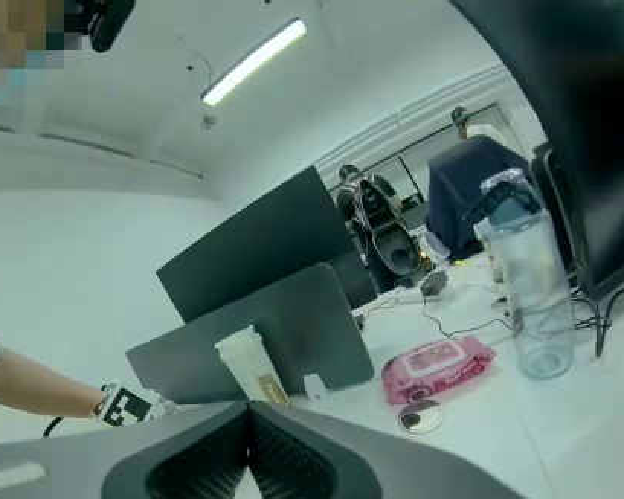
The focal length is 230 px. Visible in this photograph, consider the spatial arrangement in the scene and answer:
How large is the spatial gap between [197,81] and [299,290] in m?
2.912

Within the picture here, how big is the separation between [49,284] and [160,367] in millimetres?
1314

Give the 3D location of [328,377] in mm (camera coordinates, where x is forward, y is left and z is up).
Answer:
(415, -42, -247)

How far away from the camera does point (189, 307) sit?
2.170 feet

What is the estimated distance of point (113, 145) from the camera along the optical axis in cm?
207.8

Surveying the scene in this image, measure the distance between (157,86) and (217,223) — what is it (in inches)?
75.31

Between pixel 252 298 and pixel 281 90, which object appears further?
pixel 281 90

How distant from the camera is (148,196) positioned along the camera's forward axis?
222.6cm

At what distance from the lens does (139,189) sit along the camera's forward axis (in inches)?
84.79

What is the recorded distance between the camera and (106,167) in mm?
1862

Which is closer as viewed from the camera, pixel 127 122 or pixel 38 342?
pixel 38 342

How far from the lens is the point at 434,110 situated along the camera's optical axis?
2523 millimetres

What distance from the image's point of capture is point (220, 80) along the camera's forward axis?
180.8 cm

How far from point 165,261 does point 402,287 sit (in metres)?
2.074

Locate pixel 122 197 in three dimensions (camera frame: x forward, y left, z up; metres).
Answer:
(1.880, 1.897, 0.624)

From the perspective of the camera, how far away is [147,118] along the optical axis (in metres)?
2.193

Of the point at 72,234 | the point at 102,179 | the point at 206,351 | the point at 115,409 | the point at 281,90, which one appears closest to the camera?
the point at 115,409

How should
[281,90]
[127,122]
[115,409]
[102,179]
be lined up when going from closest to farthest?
[115,409], [102,179], [127,122], [281,90]

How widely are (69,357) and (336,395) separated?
1605 millimetres

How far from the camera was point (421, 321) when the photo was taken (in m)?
0.586

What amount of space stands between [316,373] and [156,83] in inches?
117.42

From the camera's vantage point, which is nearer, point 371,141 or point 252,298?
point 252,298

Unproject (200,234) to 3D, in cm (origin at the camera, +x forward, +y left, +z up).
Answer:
(267.6, 137.4, 22.6)
